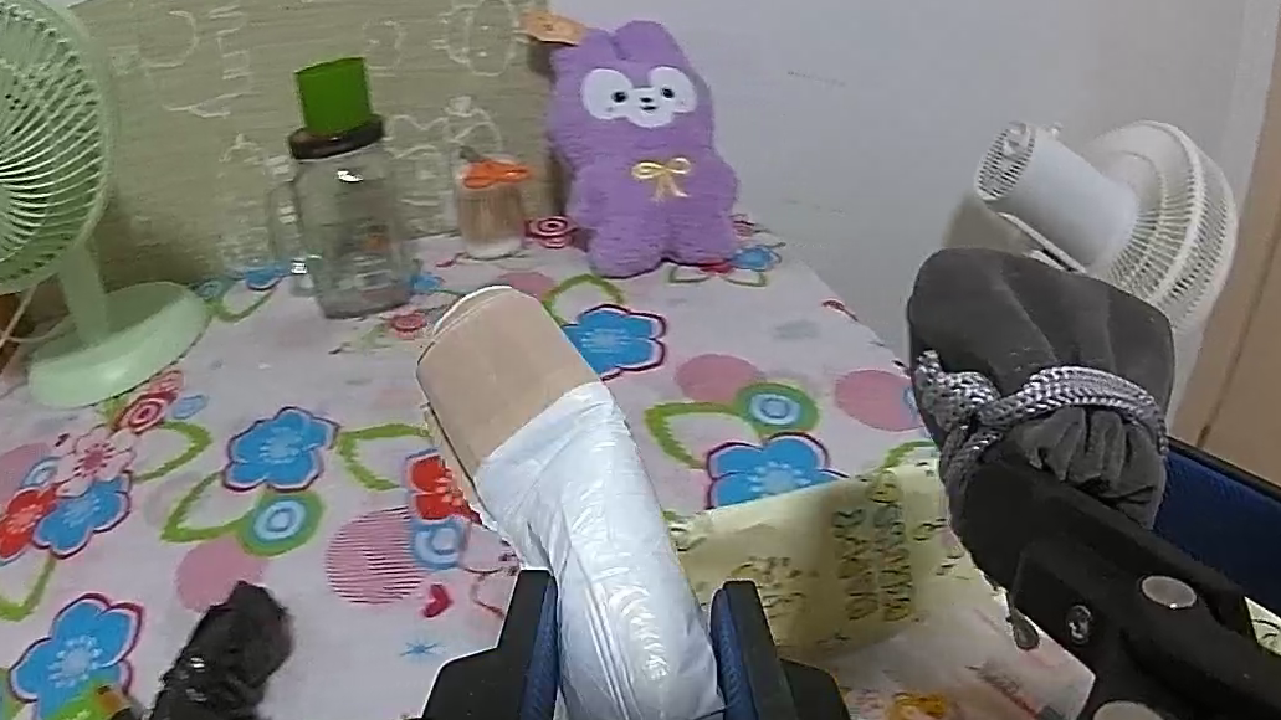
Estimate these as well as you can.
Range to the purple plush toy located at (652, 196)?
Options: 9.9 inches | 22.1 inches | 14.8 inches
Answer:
22.1 inches
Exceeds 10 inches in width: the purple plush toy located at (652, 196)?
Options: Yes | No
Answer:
No
